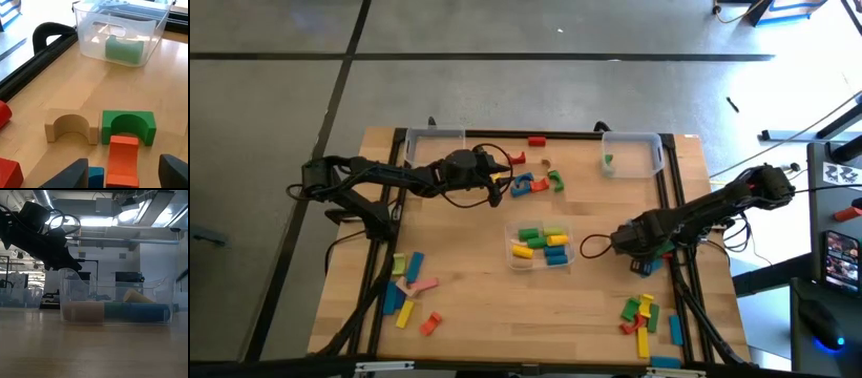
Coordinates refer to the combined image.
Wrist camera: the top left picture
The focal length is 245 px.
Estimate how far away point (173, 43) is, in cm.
49.0
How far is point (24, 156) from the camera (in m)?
0.278
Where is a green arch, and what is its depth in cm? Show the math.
Position in the image: (128, 126)
Opposite edges: (102, 127), (156, 129)
Apparent span = sqrt((156 - 102)^2 + (129 - 127)^2) = 54 px
Physical span: about 6.0 cm
Distance = focal length * physical span / apparent span = 245 * 6.0 / 54 = 27.2 cm
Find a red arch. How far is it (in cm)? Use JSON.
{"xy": [7, 174], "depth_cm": 22.5}
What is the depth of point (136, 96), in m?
0.364
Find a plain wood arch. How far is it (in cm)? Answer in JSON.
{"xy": [71, 127], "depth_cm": 30.1}
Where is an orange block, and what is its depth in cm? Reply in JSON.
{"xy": [122, 160], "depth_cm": 25.5}
